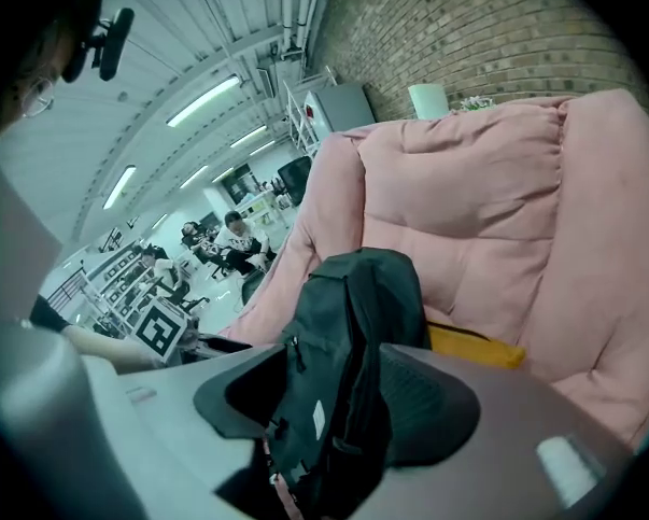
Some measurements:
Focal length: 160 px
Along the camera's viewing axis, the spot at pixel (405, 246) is 0.30 meters out.
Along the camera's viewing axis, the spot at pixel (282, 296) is 0.37 meters out.
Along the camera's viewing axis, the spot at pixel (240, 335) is 0.33 meters out.
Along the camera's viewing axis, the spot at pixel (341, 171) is 0.35 meters out.
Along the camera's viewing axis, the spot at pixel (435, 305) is 0.25 meters out.
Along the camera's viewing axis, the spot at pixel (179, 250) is 3.34 meters out.
